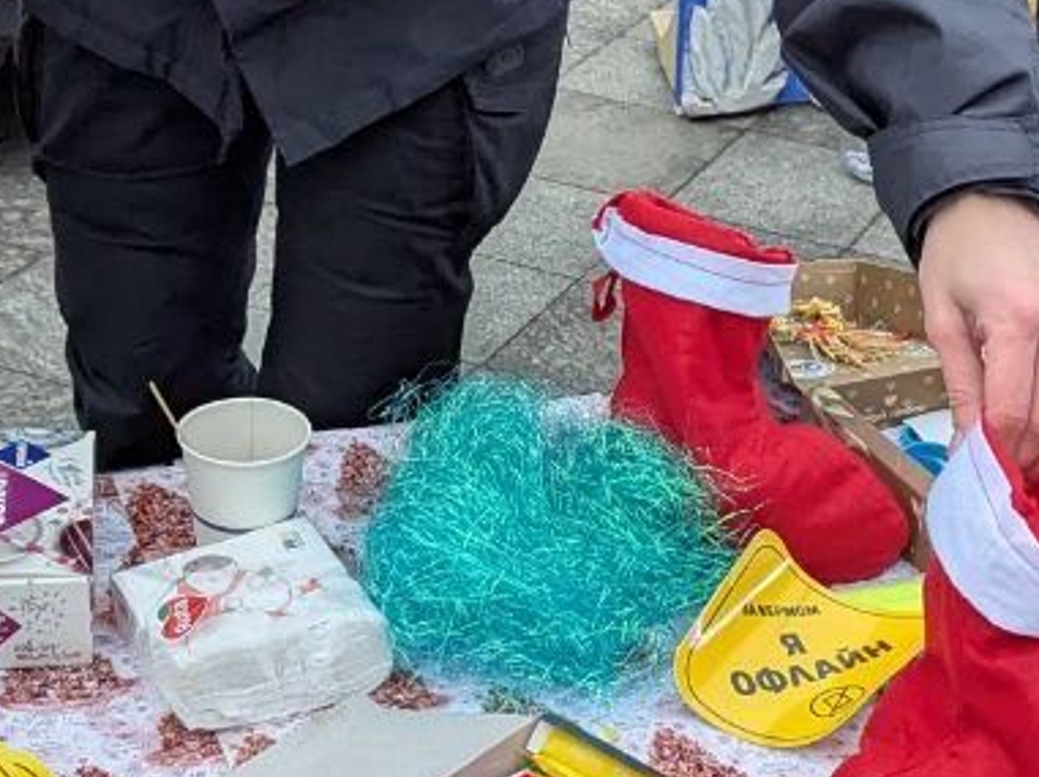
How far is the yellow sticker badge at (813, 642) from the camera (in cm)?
179.3
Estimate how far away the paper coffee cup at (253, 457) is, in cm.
185.6
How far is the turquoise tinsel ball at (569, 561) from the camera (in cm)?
182.2
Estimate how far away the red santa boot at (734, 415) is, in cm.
191.9
